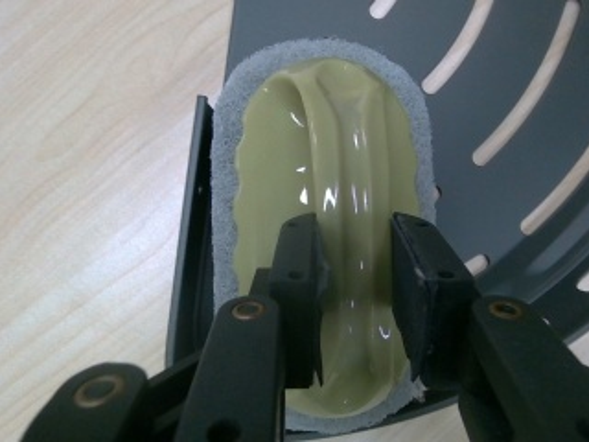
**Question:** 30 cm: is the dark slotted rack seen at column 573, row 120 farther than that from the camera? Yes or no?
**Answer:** no

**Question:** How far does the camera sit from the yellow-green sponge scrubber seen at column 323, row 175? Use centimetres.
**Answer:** 10.4 cm

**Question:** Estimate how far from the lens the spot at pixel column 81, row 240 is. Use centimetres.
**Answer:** 18.4 cm

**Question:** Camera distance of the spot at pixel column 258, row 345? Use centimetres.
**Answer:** 6.3 cm

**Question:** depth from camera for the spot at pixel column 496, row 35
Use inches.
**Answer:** 6.9 in

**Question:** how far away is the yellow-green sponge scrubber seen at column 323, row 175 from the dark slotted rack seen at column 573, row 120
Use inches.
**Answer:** 5.9 in

